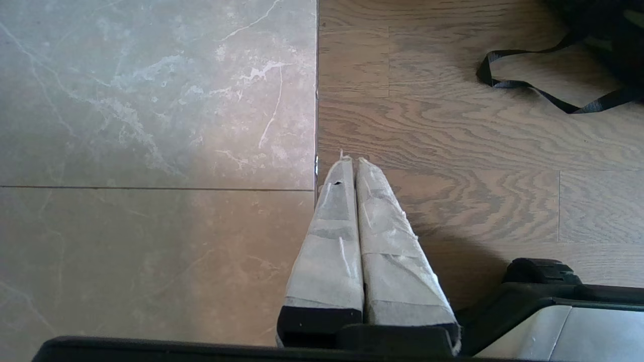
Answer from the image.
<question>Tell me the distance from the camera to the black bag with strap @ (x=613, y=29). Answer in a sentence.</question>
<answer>The camera is 19.9 inches from the black bag with strap @ (x=613, y=29).</answer>
